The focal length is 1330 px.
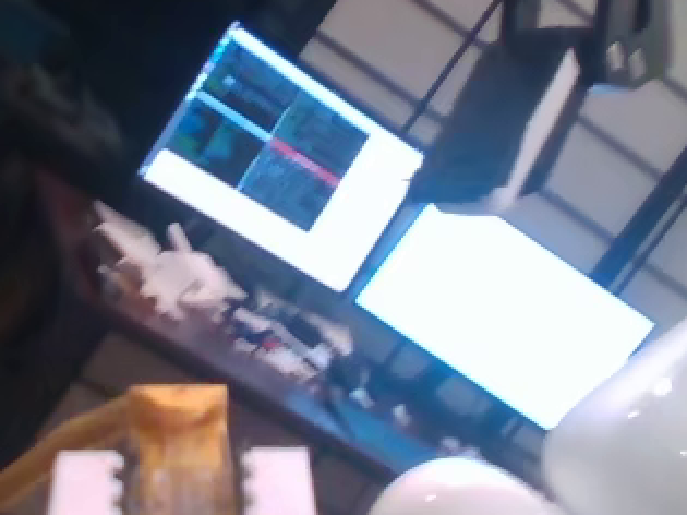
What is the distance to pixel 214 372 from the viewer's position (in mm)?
1896

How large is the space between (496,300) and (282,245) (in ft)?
1.386

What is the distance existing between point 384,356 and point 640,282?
37.62 inches

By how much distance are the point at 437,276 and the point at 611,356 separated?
0.369 meters

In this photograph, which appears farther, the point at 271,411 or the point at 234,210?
the point at 234,210

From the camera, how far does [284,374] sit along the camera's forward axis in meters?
2.079

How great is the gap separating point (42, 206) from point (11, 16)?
2.736ft

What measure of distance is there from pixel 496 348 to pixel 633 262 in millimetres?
804

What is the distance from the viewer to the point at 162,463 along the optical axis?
14.2 cm

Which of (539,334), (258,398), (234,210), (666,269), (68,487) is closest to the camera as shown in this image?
(68,487)

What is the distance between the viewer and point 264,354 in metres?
2.099

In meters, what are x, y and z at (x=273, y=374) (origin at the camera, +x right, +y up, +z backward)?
(-0.106, -0.177, -2.036)

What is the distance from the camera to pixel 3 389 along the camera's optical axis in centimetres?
201.4

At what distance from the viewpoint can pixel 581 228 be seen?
318.7 cm

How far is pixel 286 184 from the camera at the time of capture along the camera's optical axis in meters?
2.372

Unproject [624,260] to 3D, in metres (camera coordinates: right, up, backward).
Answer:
(0.655, -0.005, -3.218)

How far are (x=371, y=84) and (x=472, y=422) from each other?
3.092 ft

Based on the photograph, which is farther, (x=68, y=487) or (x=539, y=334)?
(x=539, y=334)

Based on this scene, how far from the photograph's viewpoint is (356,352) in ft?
8.139

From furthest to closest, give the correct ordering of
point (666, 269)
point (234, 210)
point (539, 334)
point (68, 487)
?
point (666, 269), point (539, 334), point (234, 210), point (68, 487)

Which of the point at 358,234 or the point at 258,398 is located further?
the point at 358,234

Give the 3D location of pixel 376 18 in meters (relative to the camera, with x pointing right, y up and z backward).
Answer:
(0.078, 0.563, -3.131)

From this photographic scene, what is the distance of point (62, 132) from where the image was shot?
277.5 centimetres
